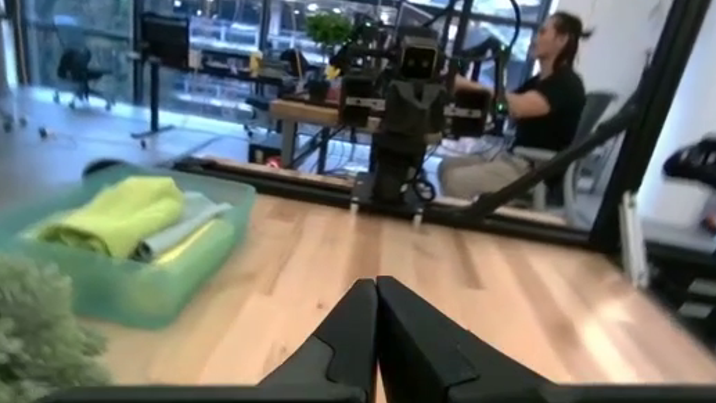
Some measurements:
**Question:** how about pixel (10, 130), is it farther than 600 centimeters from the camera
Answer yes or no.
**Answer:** no

